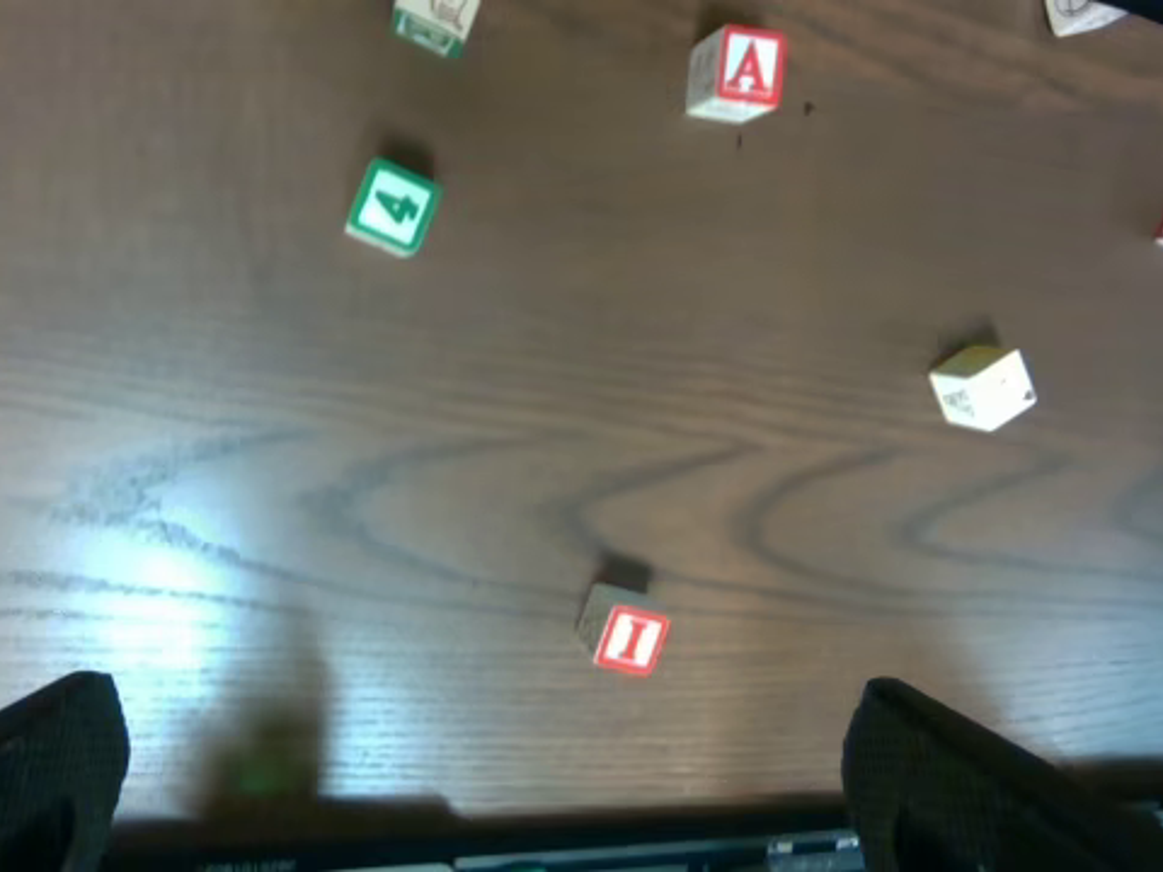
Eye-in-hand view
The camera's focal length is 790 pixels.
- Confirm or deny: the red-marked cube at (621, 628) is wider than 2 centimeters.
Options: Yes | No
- Yes
